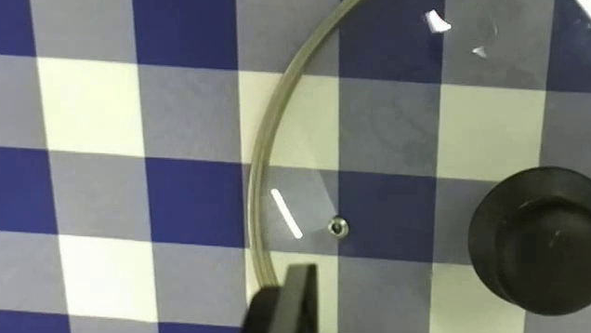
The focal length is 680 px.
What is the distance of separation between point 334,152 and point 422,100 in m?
0.045

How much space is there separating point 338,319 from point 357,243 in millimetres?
40

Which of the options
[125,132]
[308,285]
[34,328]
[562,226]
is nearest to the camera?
[308,285]

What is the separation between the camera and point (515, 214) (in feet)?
0.825

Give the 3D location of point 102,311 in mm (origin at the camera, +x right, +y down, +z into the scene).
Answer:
(-93, 71, 342)

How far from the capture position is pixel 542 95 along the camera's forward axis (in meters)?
0.288

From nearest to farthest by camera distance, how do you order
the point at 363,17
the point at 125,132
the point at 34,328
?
the point at 363,17, the point at 125,132, the point at 34,328

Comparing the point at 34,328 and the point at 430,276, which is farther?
the point at 34,328

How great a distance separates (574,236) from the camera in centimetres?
24.2

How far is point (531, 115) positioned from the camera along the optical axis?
0.290 m

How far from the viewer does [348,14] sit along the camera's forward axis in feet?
0.956

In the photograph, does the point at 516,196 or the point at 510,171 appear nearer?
the point at 516,196

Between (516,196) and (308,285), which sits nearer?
(308,285)

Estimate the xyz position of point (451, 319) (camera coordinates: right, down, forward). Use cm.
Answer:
(7.4, 7.3, 31.6)

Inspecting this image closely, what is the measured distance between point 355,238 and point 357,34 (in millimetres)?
92

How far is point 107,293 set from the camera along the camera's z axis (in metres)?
0.339

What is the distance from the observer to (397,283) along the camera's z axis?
12.43 inches

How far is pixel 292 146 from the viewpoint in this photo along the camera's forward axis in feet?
1.011

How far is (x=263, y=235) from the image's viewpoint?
32.0 cm

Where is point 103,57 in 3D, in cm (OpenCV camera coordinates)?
(-8.2, -4.7, 31.3)

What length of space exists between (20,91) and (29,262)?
3.21 inches

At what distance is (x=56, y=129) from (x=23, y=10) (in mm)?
52

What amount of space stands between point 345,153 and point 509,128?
7.3cm
